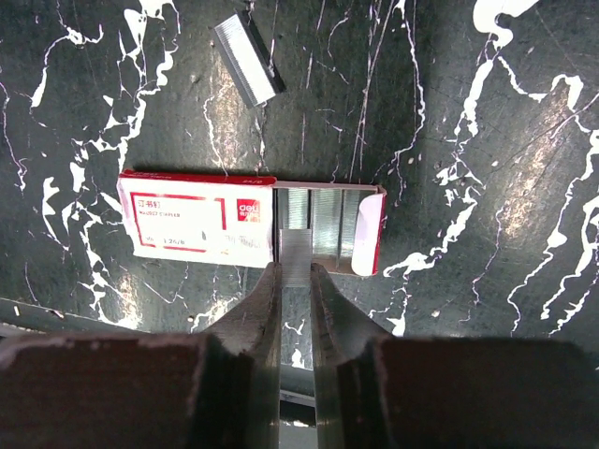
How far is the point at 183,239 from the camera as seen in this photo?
0.163 metres

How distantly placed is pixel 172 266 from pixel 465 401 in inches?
6.84

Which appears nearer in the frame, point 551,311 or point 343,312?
point 343,312

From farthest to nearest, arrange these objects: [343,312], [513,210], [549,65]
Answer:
[513,210] → [549,65] → [343,312]

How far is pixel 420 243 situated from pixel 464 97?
0.200ft

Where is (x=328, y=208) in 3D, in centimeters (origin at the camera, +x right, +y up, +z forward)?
(1.1, 0.8, 15.1)

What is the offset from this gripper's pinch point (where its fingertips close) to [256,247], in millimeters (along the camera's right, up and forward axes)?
(-18, 11, 10)

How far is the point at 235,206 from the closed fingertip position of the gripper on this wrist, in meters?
0.039

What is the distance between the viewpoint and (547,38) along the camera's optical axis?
4.79 inches

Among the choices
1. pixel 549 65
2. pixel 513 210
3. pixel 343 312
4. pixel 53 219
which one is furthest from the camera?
pixel 53 219

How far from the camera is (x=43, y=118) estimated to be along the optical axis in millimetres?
162

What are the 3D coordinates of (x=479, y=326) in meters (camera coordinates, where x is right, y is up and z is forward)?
(0.084, -0.047, 0.173)

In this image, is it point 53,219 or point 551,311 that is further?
point 53,219

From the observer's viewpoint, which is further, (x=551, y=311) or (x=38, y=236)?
(x=38, y=236)

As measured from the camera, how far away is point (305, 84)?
0.457 feet

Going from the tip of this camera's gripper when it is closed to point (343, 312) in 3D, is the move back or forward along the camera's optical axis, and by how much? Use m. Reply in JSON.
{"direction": "back", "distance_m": 0.055}

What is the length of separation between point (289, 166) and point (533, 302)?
0.125m

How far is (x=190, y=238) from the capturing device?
162 mm

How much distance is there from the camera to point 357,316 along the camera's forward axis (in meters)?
0.091

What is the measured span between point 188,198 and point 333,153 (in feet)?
0.208

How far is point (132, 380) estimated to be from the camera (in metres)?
0.032

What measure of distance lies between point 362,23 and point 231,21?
0.048 metres

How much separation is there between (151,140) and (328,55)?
8.3 cm

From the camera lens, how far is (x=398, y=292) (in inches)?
6.76

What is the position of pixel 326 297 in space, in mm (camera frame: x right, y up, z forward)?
(7, -20, 105)

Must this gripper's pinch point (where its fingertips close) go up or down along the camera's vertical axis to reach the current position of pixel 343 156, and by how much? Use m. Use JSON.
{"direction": "up", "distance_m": 0.048}

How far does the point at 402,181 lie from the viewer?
0.149 metres
